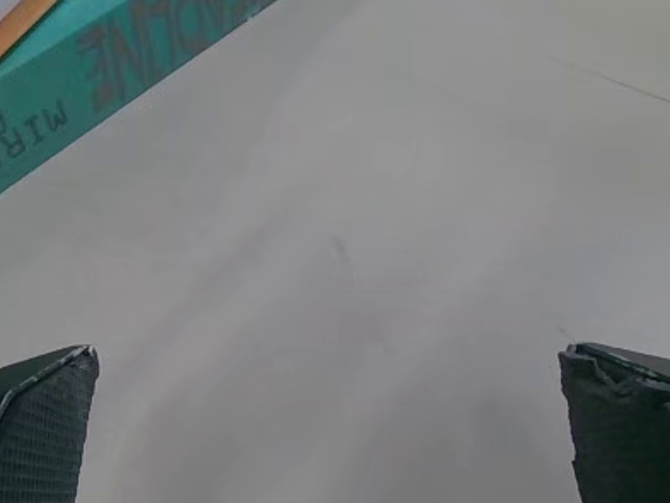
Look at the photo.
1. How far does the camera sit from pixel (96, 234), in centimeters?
~17.3 cm
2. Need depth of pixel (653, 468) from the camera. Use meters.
~0.076 m
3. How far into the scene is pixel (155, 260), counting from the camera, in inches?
~6.5 in
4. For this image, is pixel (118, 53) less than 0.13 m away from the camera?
No
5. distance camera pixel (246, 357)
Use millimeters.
~148 mm
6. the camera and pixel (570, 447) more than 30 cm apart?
No
